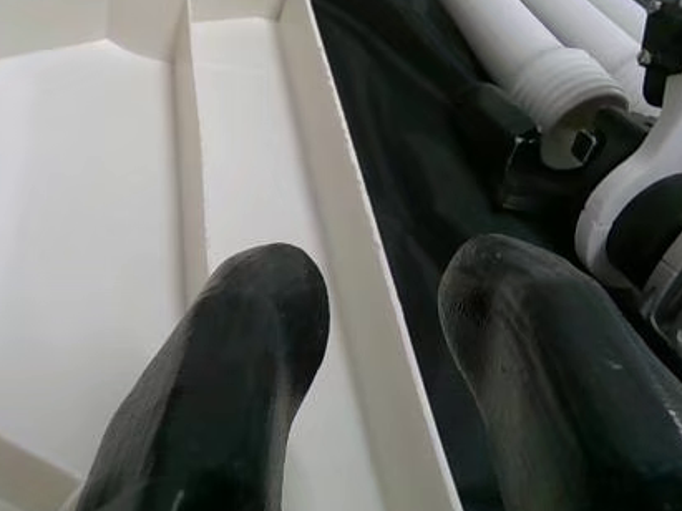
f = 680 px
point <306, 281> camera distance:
0.088 metres
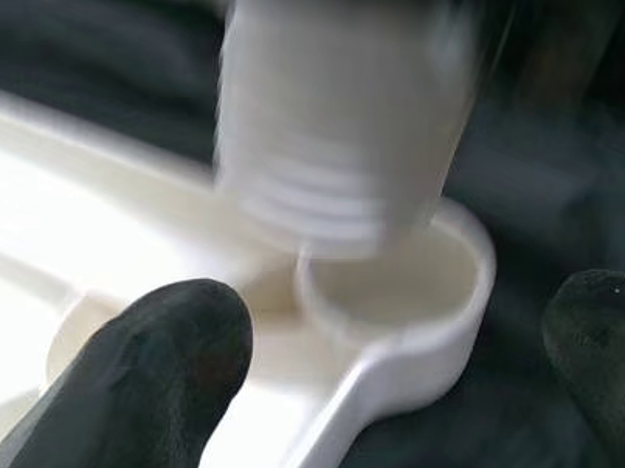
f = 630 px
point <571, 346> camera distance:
0.090 metres
